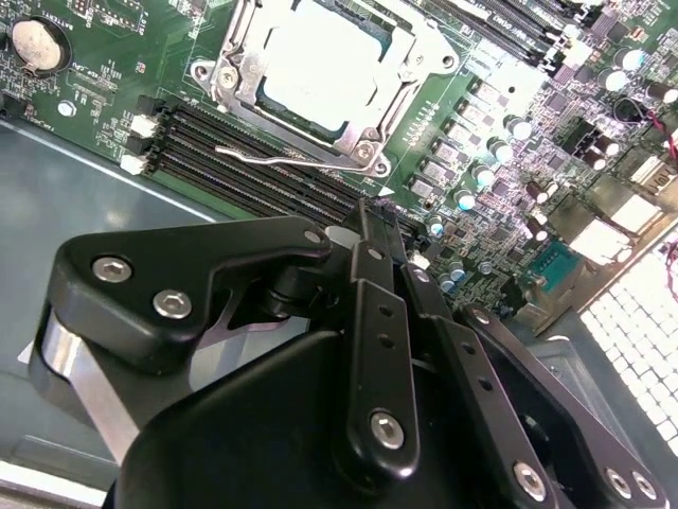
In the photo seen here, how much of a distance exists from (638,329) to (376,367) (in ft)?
0.510

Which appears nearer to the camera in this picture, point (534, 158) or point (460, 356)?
point (460, 356)

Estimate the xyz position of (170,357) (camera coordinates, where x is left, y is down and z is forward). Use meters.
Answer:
(0.028, 0.018, 0.069)

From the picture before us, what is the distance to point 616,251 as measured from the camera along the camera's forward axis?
0.194m

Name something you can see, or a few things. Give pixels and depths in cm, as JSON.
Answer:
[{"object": "coin battery", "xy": [34, 46], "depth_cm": 17.9}]

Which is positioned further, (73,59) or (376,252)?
(73,59)

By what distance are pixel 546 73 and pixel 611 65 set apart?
0.035 m

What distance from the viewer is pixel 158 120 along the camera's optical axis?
18.7 cm

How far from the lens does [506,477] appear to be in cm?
6.3

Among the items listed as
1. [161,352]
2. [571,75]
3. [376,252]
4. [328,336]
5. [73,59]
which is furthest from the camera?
[73,59]

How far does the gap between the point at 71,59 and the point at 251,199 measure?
0.332ft

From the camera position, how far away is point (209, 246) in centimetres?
9.0

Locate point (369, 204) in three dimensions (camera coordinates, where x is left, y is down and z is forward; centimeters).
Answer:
(-1.2, -1.9, 16.3)

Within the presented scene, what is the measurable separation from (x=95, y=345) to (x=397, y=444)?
0.052 m

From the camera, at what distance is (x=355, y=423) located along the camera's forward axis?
0.062 metres

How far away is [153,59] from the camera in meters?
0.186

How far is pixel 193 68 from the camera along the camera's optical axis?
18.6cm

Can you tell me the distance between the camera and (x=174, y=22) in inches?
6.99
